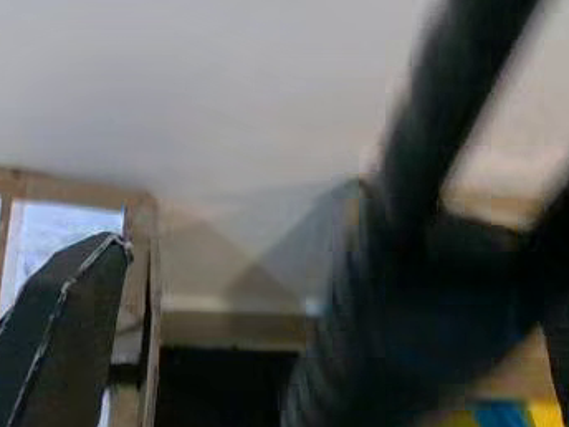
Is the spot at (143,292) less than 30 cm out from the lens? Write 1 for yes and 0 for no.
0
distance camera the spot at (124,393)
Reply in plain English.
The depth is 53.3 cm.
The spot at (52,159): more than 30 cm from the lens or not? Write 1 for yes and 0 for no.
1
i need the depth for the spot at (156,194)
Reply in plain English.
Looks like 58.8 cm.
